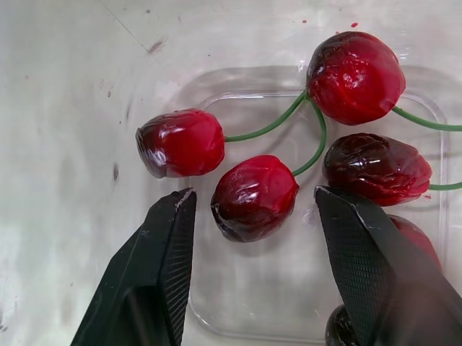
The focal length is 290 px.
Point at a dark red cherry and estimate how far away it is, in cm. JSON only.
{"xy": [249, 205], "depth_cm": 8.8}
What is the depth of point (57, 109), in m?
0.125
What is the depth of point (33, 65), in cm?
12.6
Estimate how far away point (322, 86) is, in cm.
8.8
